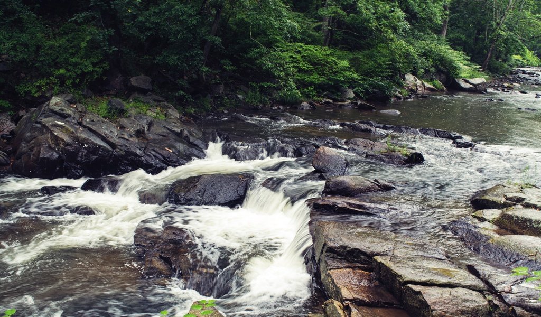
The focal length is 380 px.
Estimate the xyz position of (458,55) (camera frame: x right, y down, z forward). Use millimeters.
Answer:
(16349, -8965, 32562)

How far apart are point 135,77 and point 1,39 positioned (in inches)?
184

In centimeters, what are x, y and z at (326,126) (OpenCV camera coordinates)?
(239, -136, 1594)

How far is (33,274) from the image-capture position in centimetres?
636

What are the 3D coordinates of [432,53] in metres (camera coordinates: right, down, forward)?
(12.13, -7.83, 28.02)

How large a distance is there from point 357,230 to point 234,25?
46.5ft

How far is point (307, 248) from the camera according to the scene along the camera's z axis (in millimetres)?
6699

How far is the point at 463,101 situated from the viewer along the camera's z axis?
78.5ft

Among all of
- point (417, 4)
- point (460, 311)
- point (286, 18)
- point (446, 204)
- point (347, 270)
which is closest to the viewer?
point (460, 311)

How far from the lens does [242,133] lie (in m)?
14.3

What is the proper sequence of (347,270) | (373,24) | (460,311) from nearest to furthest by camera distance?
(460,311), (347,270), (373,24)

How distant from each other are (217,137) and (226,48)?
22.4ft

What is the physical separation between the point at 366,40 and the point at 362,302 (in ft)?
70.9

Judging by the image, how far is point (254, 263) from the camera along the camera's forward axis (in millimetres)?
6773

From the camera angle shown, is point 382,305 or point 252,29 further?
point 252,29

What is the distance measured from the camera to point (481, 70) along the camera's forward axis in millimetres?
37219

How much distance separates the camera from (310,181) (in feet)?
32.5

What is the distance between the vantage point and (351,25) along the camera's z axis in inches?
944

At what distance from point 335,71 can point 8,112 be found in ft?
51.9

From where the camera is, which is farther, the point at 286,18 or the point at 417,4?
the point at 417,4

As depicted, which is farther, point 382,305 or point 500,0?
point 500,0

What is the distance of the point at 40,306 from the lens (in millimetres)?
5535

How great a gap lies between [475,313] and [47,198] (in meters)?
9.54
